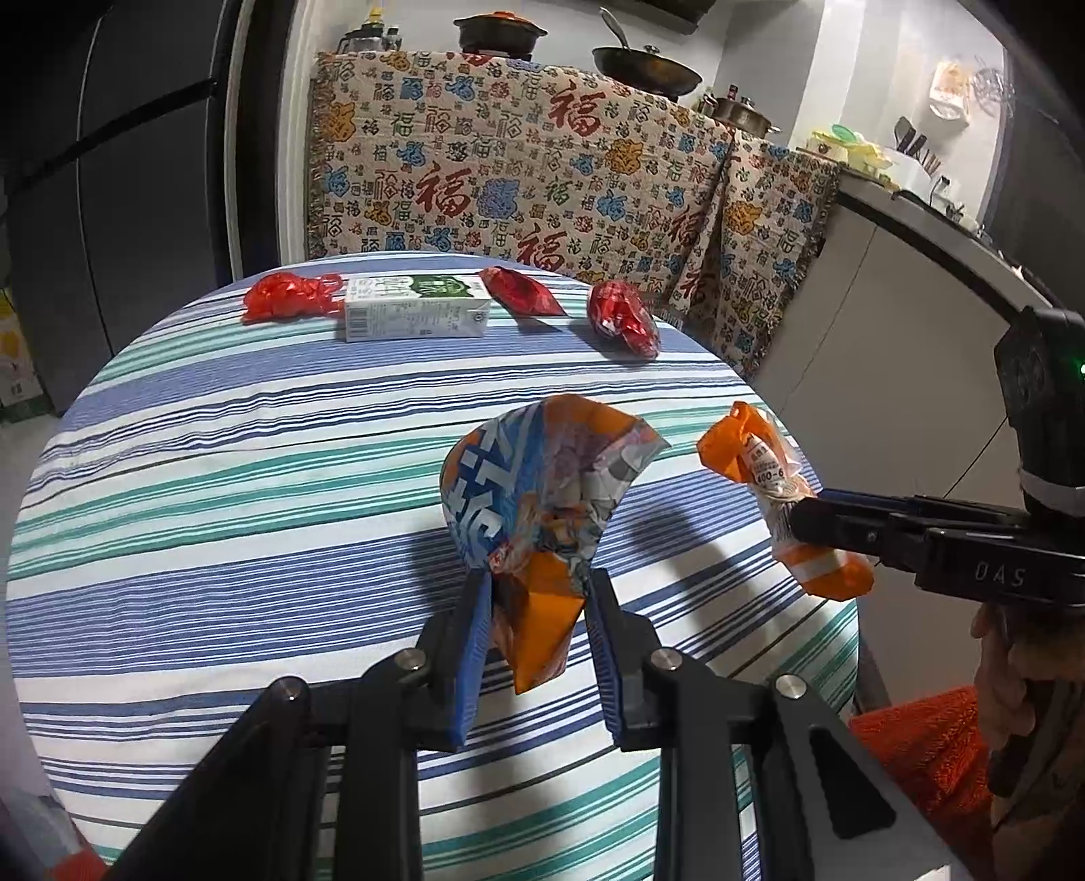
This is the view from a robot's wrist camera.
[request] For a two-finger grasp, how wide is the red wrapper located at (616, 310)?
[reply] 7.0 cm
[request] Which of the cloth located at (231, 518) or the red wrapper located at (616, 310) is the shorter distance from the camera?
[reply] the cloth
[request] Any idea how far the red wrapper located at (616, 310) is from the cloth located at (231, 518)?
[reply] 33.5 cm
